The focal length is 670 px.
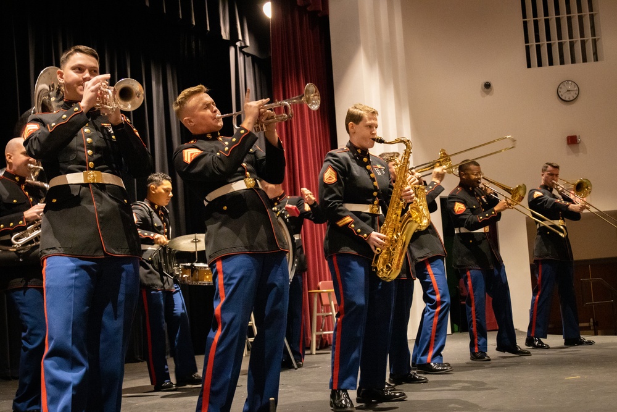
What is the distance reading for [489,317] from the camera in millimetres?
10523

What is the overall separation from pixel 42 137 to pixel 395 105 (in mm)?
7452

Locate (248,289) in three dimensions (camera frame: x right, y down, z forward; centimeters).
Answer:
(-26, 37, 293)

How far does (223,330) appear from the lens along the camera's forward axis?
289cm

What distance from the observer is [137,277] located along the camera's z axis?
2.79 metres

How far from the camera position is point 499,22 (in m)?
10.8

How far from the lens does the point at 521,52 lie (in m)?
10.7

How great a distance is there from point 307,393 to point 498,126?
729 cm

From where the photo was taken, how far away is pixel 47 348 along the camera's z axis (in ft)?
8.21

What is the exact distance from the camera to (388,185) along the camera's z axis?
3975 mm

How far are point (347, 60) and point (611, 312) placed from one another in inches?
248

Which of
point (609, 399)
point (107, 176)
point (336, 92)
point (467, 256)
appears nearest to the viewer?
point (107, 176)

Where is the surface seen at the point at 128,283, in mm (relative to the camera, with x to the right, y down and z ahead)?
(-731, 315, 2701)

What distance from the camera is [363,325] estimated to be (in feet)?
12.0

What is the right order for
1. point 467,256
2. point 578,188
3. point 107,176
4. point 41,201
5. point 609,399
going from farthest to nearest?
1. point 578,188
2. point 467,256
3. point 41,201
4. point 609,399
5. point 107,176

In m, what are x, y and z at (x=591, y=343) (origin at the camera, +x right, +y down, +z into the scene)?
(2.84, 1.38, 6.70)

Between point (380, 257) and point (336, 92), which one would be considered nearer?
point (380, 257)

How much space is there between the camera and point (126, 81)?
288cm

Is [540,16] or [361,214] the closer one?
[361,214]

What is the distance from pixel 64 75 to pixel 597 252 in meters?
10.6

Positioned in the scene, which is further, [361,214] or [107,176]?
[361,214]

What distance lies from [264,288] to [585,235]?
32.4 feet

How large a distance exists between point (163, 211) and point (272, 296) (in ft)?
8.19
